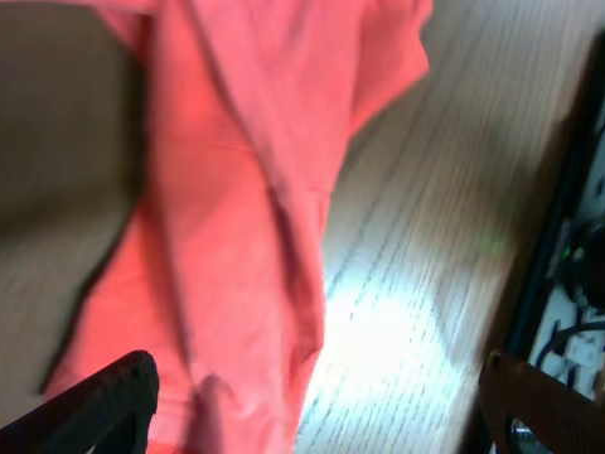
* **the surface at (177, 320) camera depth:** 8 in
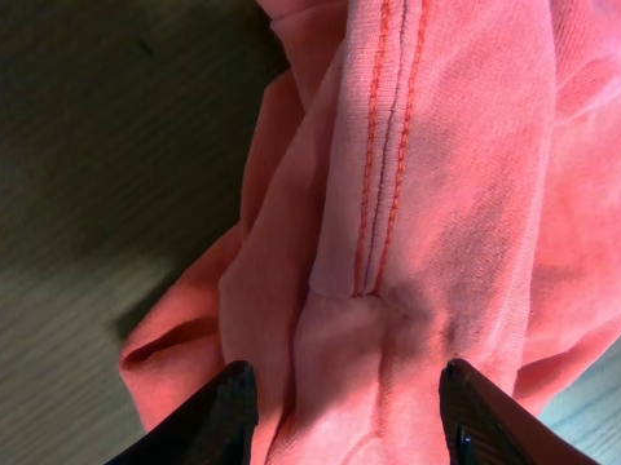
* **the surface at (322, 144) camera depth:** 4 in
